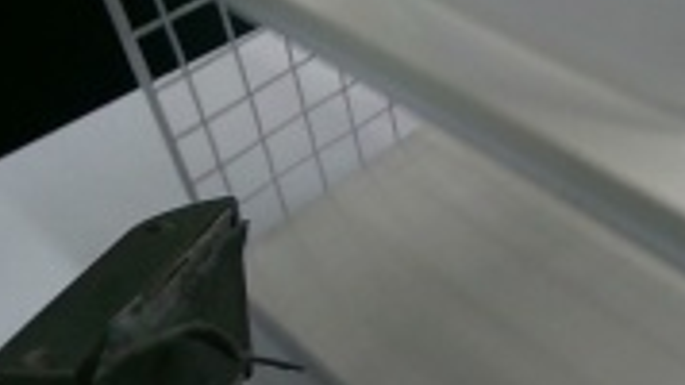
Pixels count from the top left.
### how far between the surface at (344, 202) and the surface at (121, 213)
Round it. Answer in a sentence.
The Euclidean distance from the surface at (344, 202) to the surface at (121, 213) measures 0.13 m.

### Is the distance from the camera to the surface at (340, 140) smaller than the distance from the camera to the surface at (325, 286)? True or false?
false

### distance from camera to the surface at (263, 306)? Round it. Answer in a sentence.
The distance from the camera to the surface at (263, 306) is 0.39 m.

### Please estimate how far the surface at (340, 140) lies from the surface at (409, 383). Round it. Reply in plain English.
Straight-line distance, the surface at (340, 140) to the surface at (409, 383): 0.18 m.

